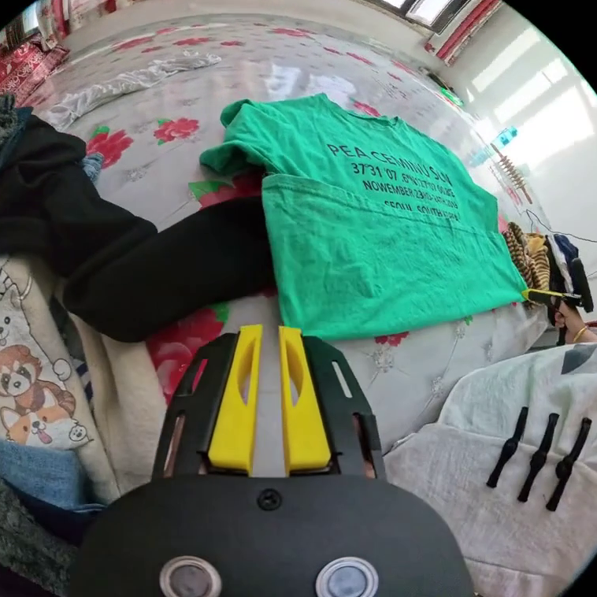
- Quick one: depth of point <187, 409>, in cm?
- 6.5 centimetres
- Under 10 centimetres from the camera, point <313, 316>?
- no
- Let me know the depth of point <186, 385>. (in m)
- 0.074 metres
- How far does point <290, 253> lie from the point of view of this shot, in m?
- 0.243 metres
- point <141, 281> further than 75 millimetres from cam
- yes
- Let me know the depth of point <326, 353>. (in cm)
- 10.1 centimetres
